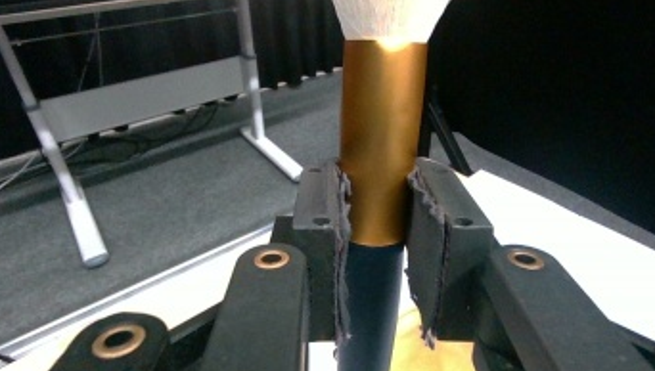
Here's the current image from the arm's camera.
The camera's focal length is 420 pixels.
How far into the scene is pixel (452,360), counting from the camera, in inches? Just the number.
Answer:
9.8
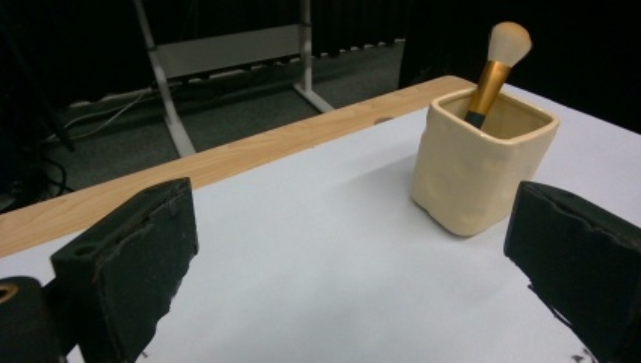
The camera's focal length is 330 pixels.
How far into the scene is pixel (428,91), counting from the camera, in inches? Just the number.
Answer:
23.9
